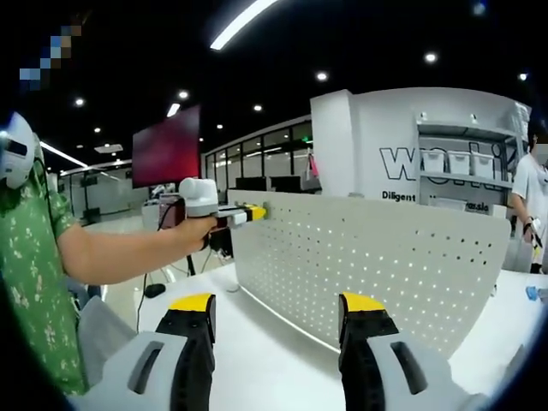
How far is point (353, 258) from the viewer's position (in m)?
0.287

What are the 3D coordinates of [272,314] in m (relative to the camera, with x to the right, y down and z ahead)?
(-0.014, 0.318, 0.496)

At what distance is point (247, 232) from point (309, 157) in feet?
8.085

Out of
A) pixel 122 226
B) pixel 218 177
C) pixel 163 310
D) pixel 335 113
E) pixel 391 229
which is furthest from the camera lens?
pixel 218 177

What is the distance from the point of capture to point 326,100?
2433 mm

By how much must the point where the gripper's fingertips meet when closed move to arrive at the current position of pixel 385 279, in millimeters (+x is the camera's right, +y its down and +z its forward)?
(166, 55, 114)

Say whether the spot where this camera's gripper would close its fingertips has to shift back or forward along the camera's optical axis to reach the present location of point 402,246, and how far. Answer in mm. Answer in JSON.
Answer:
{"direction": "forward", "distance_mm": 91}

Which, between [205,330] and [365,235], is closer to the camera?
[205,330]

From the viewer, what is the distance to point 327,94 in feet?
7.852

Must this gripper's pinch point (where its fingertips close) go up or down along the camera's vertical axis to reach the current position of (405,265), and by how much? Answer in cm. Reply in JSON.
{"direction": "down", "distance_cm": 2.6}

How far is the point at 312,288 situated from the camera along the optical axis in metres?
0.368

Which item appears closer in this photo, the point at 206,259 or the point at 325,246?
the point at 325,246

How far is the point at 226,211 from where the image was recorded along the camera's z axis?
39.5 cm

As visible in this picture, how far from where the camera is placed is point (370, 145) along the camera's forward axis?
2346 mm

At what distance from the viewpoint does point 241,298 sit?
0.578 metres

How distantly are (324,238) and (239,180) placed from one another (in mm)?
2918

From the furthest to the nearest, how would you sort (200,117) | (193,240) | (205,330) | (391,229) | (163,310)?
(200,117), (163,310), (193,240), (391,229), (205,330)

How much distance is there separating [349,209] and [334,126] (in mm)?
2640

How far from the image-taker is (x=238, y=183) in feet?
10.158

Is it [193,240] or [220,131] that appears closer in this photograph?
[193,240]

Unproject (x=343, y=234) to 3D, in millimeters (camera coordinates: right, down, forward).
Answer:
(116, 39, 299)

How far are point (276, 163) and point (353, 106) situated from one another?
2.539 metres

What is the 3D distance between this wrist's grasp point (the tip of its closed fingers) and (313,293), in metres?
0.281

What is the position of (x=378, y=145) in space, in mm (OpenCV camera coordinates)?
(1492, -989, 2251)

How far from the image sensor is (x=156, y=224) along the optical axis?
11.611 feet

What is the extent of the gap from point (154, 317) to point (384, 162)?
9.465 ft

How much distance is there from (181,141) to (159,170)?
0.676 feet
